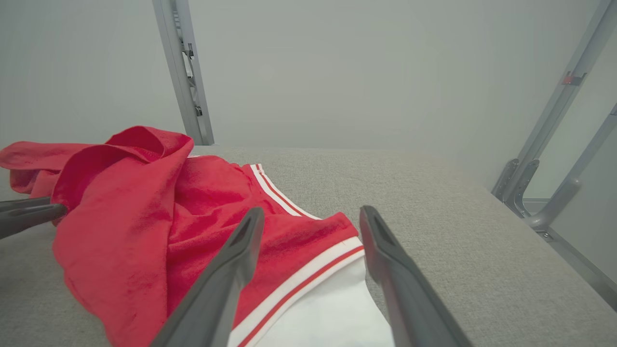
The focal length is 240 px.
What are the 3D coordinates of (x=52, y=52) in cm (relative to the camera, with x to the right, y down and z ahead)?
(-62.1, -29.8, 54.3)

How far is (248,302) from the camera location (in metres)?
0.158

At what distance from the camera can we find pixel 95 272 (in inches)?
5.26

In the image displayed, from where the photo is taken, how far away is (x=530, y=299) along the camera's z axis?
0.182 m

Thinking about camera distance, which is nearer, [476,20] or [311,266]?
[311,266]

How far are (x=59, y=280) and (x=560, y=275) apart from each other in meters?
0.425

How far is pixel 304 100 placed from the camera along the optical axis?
0.642 m

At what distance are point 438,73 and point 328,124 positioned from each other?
12.26 inches

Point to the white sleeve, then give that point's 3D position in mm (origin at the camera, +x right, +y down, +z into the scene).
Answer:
(328, 318), at (15, 100, 163)

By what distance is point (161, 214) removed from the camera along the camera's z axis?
175 millimetres

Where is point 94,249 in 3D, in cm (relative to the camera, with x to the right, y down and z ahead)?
(-13.0, 4.7, 14.1)

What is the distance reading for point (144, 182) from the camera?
190 millimetres

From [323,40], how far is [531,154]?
736 millimetres

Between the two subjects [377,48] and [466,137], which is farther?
[466,137]

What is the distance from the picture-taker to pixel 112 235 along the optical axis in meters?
0.148

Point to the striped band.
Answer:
(308, 274)

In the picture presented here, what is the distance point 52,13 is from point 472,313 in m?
0.909

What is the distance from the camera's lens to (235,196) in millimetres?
248

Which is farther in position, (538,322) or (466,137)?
(466,137)
